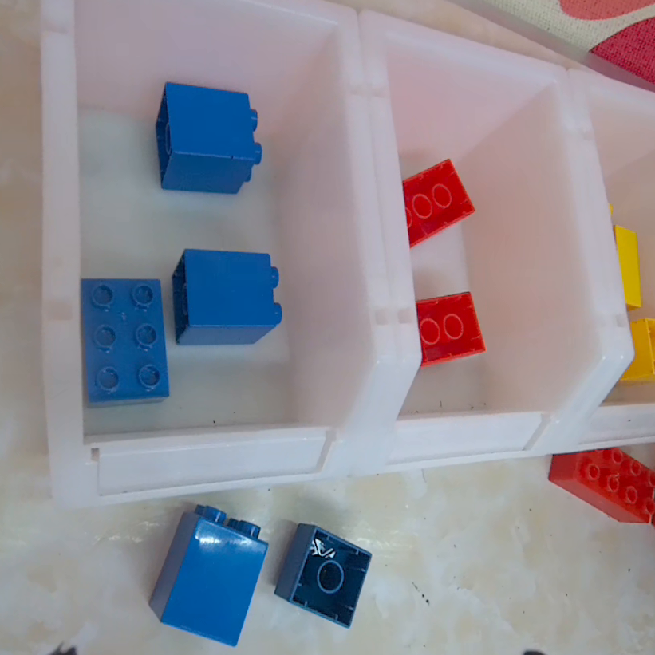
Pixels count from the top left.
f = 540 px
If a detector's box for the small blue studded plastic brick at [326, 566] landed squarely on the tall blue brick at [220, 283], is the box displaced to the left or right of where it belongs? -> left
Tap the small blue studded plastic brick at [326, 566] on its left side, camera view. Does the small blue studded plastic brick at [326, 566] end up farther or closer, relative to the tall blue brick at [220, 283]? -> farther
